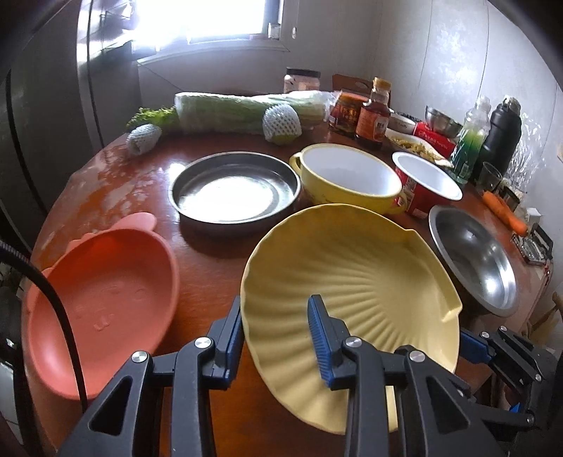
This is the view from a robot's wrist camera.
Operator: For this image, determine the depth of pixel (346, 364). Use m. Answer in JSON.
Robot: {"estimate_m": 0.070}
Operator: Which is the more faraway one, pixel (167, 356) or pixel (227, 94)? Answer in JSON.
Robot: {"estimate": "pixel (227, 94)"}
Operator: Quick check: how far is pixel (423, 323) from pixel (227, 94), in m? Answer in JSON.
Robot: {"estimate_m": 1.373}
Operator: Looking at this photo, what's the depth of pixel (310, 373), in m? Answer in JSON.
Robot: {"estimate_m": 0.095}
Operator: Depth reading at pixel (423, 323), in m? Answer in JSON.
Robot: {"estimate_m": 0.121}
Operator: Give the depth of pixel (370, 256) relative to the camera. Use m. Answer in JSON.
Robot: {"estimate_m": 0.153}
Operator: please estimate depth for pixel (155, 106)
Use m. Answer in JSON.
Robot: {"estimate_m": 0.960}
